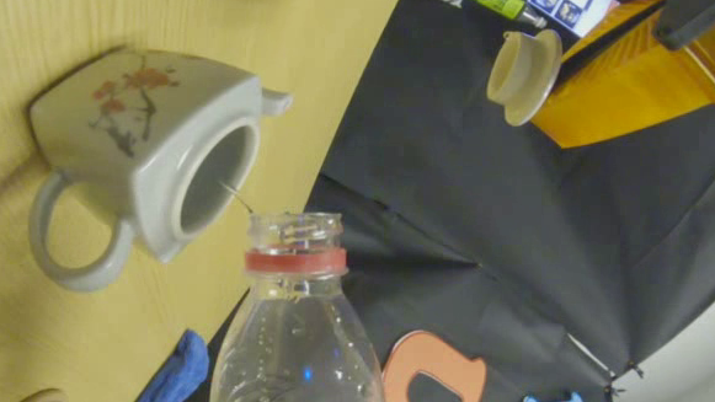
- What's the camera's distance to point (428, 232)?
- 118.2 centimeters.
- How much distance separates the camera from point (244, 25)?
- 28.2 centimeters.
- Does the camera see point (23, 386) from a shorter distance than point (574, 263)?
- Yep.
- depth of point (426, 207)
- 114.7 centimeters.
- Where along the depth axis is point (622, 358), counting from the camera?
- 132.0 centimeters.
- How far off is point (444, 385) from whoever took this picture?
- 84.7 centimeters.
